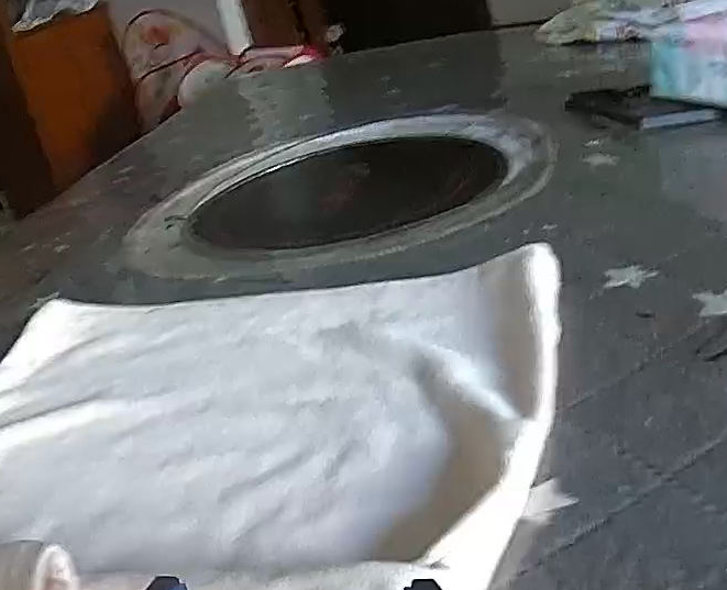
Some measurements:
Q1. I want to know how far the round dark inset near (x=348, y=184) is from the camera. Tell me briefly. (Use unknown if it's out of view.)
A1. Approximately 0.588 meters.

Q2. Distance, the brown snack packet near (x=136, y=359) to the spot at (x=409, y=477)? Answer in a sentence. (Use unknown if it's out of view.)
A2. unknown

